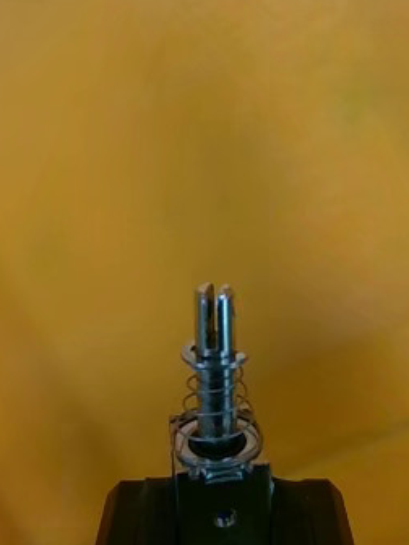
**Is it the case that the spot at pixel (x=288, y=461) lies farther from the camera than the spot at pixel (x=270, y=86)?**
yes

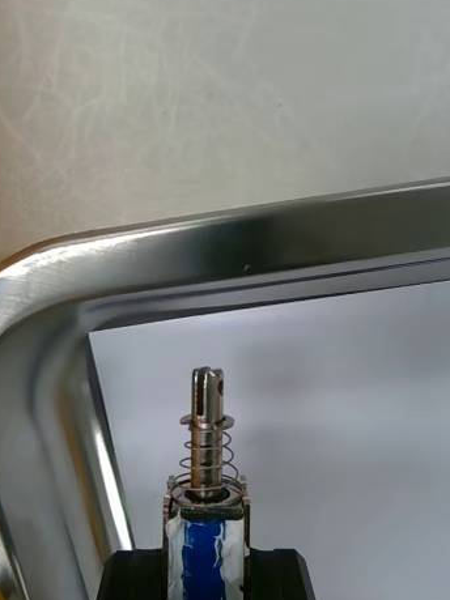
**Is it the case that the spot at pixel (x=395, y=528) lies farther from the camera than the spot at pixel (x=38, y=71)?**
yes

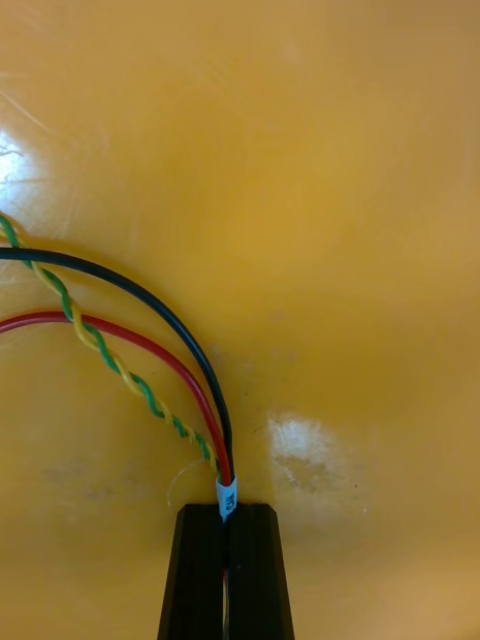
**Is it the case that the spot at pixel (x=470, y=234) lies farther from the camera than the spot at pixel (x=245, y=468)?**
no

